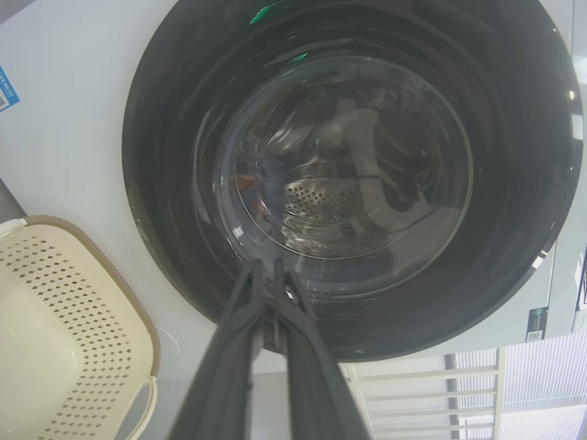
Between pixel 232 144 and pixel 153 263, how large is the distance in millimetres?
222

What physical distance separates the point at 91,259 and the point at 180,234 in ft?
0.480

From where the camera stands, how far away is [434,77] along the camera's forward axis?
1.039 feet

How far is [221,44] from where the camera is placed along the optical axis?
30.3cm

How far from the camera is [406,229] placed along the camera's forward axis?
41.5cm

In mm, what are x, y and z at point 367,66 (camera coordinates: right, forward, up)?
(77, 322, 160)

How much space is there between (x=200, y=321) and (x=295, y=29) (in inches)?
16.68

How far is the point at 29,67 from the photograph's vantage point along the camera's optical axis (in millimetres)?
353

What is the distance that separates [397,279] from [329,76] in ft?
0.923

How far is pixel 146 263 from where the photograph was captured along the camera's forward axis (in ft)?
1.458

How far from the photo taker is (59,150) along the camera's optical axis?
0.389 m

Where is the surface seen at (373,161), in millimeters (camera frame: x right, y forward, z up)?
(103, 397, 75)

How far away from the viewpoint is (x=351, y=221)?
0.431 meters

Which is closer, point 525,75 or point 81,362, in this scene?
point 525,75

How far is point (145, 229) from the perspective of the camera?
39.3 cm

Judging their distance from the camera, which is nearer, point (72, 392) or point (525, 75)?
point (525, 75)

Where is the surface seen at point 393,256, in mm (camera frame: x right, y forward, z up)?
(141, 431, -52)

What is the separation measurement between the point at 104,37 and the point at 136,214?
0.687ft

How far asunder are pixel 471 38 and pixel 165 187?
36.0 cm

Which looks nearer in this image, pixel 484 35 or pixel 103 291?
pixel 484 35

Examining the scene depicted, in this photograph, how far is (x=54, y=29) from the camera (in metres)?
0.333
